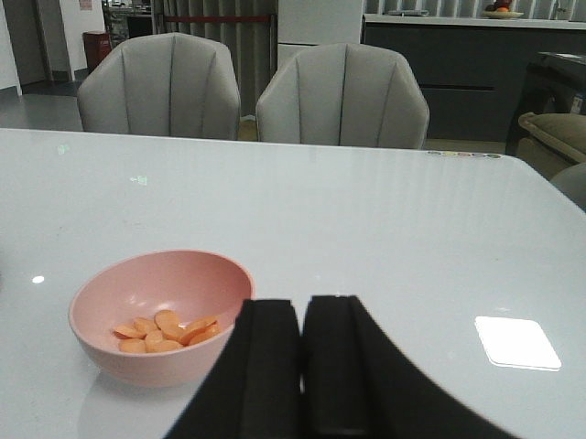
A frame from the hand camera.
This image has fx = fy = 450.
[request] delta depth the surface at 348,68 vs the surface at 303,375 in mm?
[reply] By about 1207 millimeters.
[request] Can you tell how far the surface at 166,298 is from the camera in mm?
[reply] About 395 millimeters.
[request] What's the z-distance of the bowl at 161,315 from the camera in mm?
[reply] Estimated at 386 millimeters.
